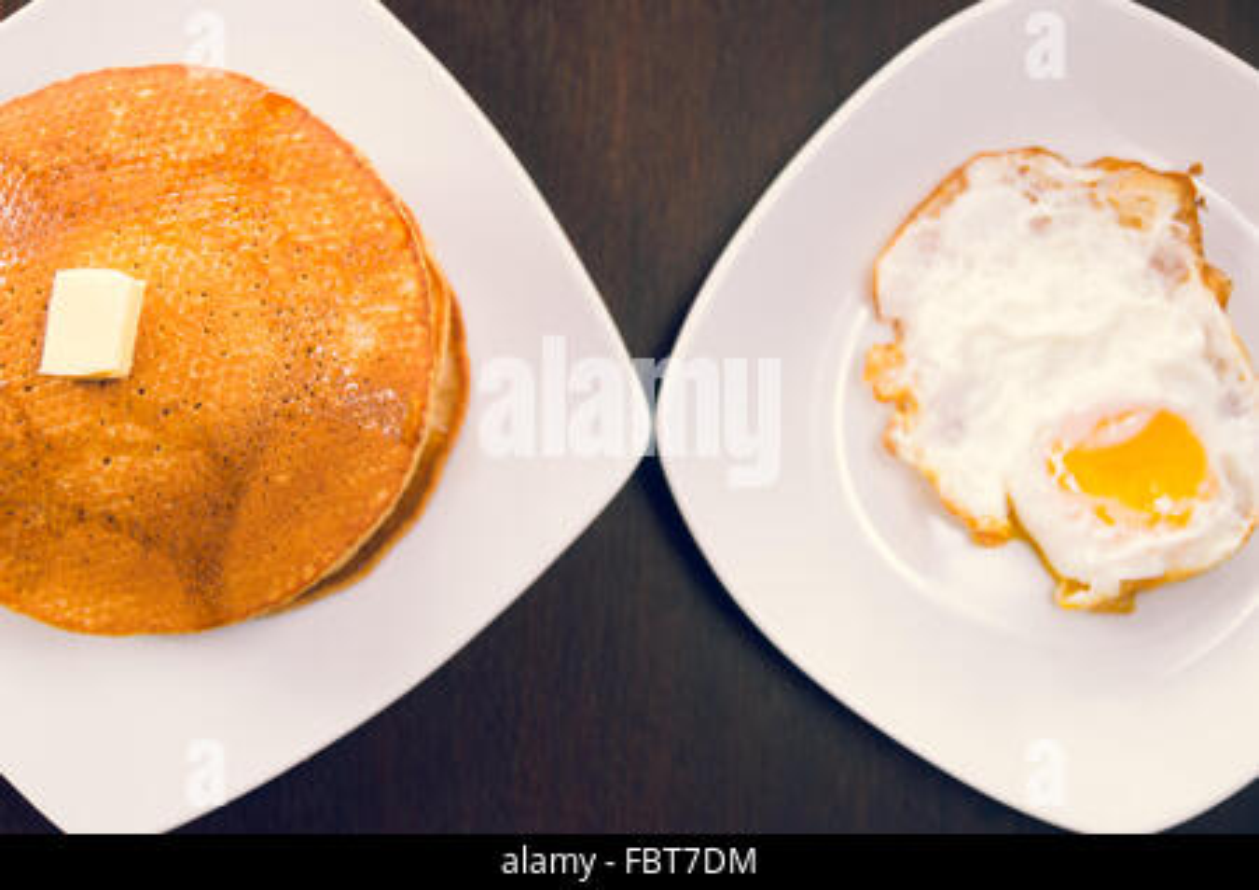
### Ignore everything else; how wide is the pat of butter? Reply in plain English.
Around 0.026 m, I'd say.

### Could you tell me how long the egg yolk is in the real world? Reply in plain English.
Around 0.043 m long.

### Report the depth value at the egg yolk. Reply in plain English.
Estimated at 0.358 m.

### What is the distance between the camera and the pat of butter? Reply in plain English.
Roughly 0.288 m from the viewpoint.

